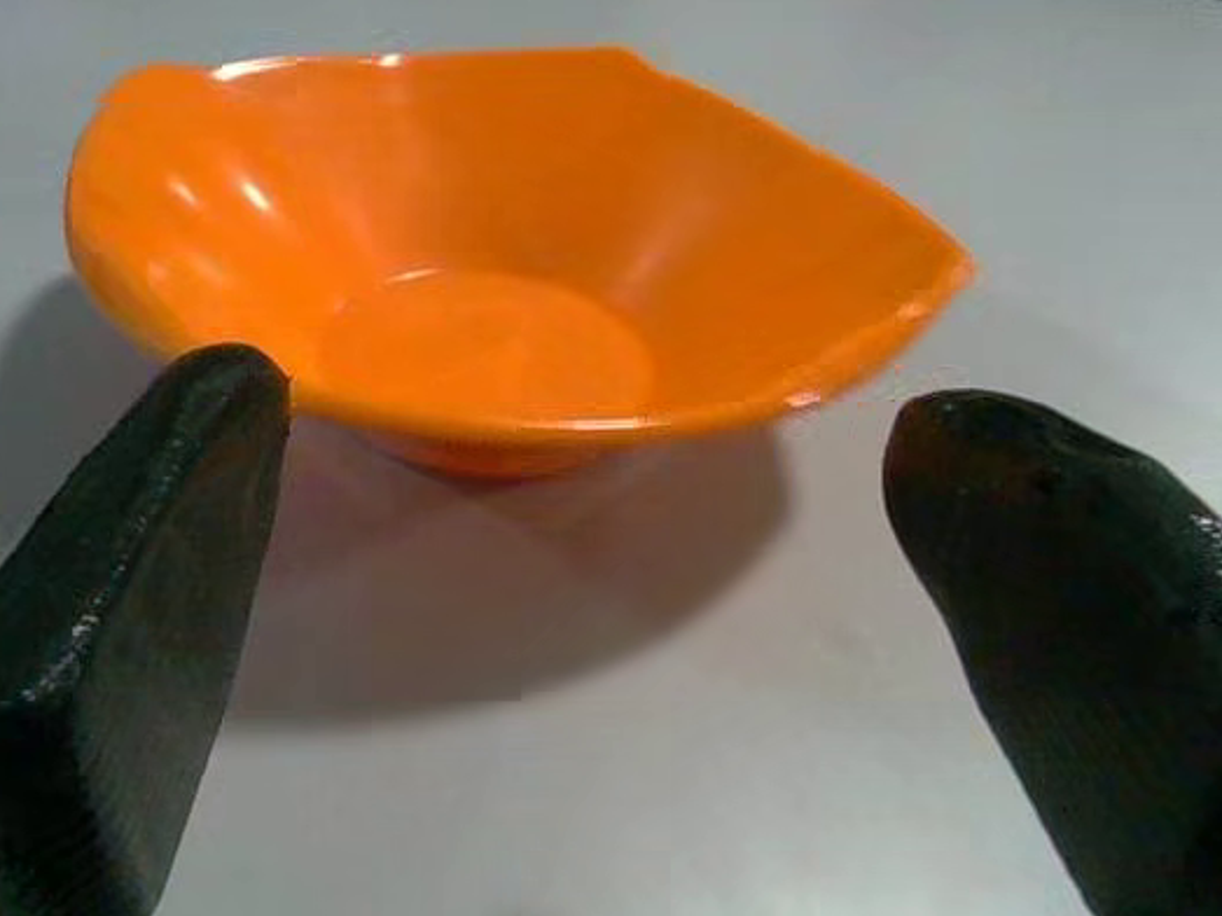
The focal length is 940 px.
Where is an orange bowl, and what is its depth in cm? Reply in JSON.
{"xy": [517, 265], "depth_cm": 27.1}
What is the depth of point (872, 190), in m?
0.222
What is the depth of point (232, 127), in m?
0.245
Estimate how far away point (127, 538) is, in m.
0.065
